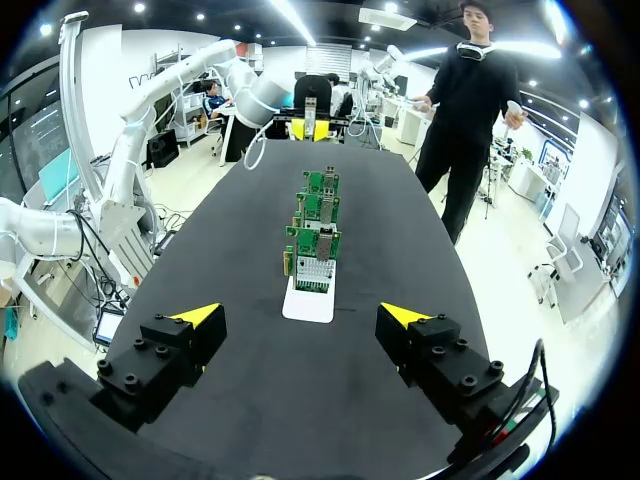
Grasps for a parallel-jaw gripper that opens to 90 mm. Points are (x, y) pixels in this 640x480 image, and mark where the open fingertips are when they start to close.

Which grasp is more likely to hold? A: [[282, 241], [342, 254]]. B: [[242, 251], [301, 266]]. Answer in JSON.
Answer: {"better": "A", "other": "misses"}

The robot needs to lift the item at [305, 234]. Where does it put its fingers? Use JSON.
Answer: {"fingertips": [[277, 244], [348, 249]]}

